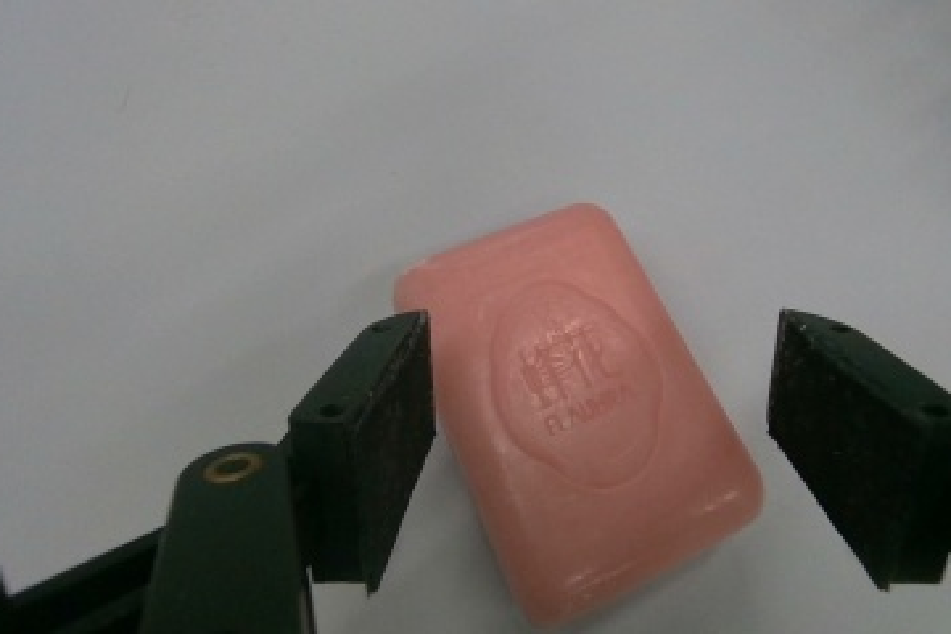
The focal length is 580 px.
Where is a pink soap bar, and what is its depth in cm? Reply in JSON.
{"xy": [614, 476], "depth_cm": 10.7}
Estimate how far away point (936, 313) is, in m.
0.156
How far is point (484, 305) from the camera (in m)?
0.118
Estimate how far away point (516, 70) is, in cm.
17.8
